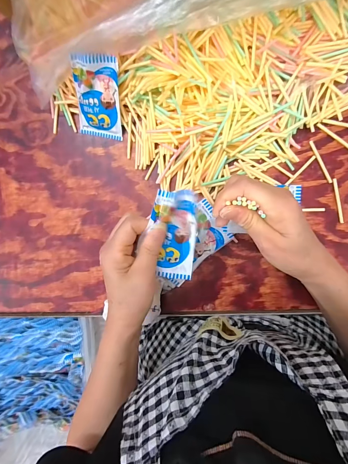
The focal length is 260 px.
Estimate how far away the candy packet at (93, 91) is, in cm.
35.8
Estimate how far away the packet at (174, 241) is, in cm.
28.5
